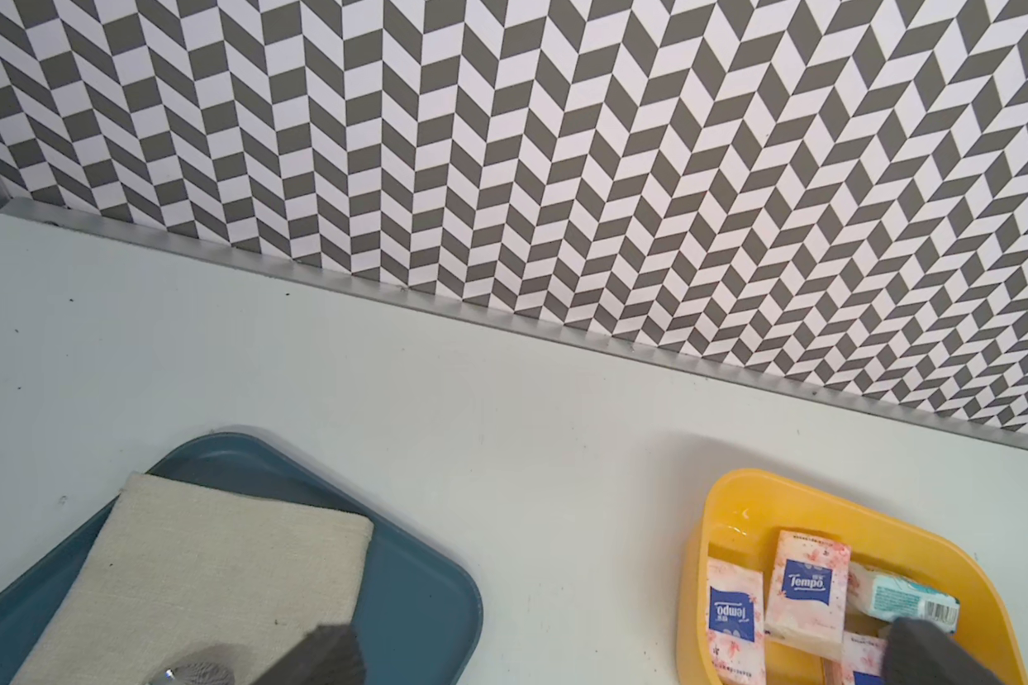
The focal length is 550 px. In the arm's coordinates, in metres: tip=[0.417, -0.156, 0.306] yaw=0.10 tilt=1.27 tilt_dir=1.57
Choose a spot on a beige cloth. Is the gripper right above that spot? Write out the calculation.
Beige cloth: at (215, 573)
Spot straight below the gripper: below the picture
Error right in the picture ≈ -0.133 m
Error up in the picture ≈ 0.094 m
Picture right, in the arm's axes = (cos(yaw), sin(yaw)) = (cos(0.10), sin(0.10)) = (0.995, 0.100)
Picture up, in the arm's axes = (-sin(yaw), cos(yaw)) = (-0.100, 0.995)
Move = error right × picture right + error up × picture up = -0.133 × (0.995, 0.100) + 0.094 × (-0.100, 0.995) = (-0.142, 0.080) m
Target = tip + move = (0.417, -0.156) + (-0.142, 0.080) = (0.275, -0.076) m
Distance to move = √((-0.142)² + 0.080²) = 0.163 m
Lined up (within 0.02 m)? 0.163 ≥ 0.02, so no
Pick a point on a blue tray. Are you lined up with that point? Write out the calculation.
Blue tray: at (425, 625)
Spot straight below the gripper: below the picture
Error right in the picture ≈ -0.009 m
Error up in the picture ≈ 0.083 m
Picture right, in the arm's axes = (cos(yaw), sin(yaw)) = (cos(0.10), sin(0.10)) = (0.995, 0.100)
Picture up, in the arm's axes = (-sin(yaw), cos(yaw)) = (-0.100, 0.995)
Move = error right × picture right + error up × picture up = -0.009 × (0.995, 0.100) + 0.083 × (-0.100, 0.995) = (-0.017, 0.082) m
Target = tip + move = (0.417, -0.156) + (-0.017, 0.082) = (0.400, -0.074) m
Distance to move = √((-0.017)² + 0.082²) = 0.084 m
Lined up (within 0.02 m)? 0.084 ≥ 0.02, so no
